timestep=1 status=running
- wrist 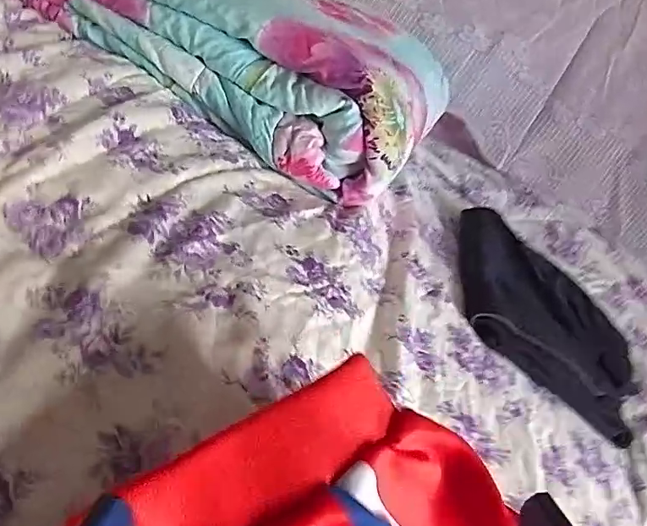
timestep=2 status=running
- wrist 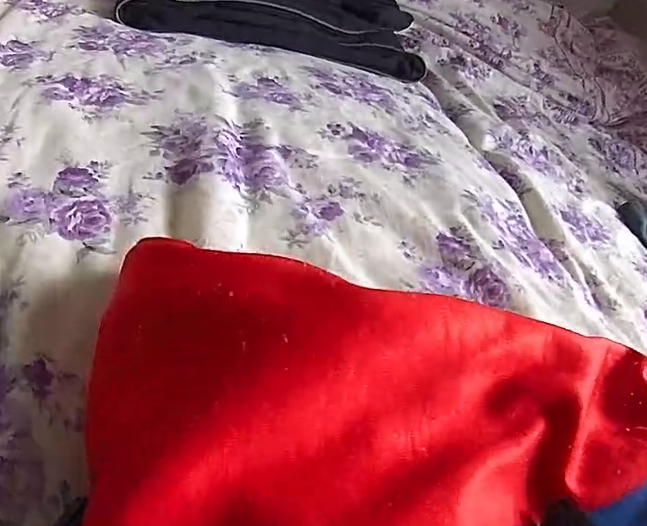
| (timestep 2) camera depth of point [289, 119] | 28 cm |
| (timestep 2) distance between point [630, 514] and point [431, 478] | 6 cm |
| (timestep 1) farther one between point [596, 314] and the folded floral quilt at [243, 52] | point [596, 314] |
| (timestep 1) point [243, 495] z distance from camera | 15 cm |
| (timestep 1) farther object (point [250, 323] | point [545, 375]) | point [545, 375] |
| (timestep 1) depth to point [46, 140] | 28 cm |
